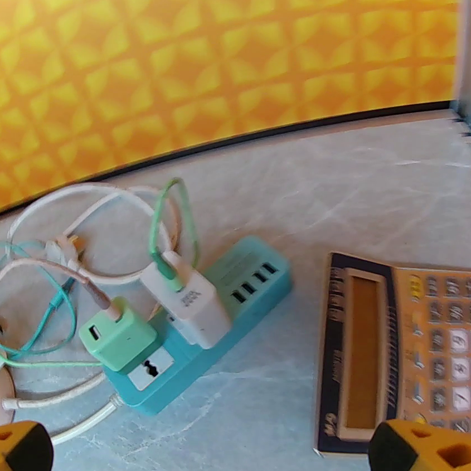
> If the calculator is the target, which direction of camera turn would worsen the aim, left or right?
left
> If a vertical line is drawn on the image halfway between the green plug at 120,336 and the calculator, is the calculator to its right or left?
right
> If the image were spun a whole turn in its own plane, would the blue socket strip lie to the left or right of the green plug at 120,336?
right
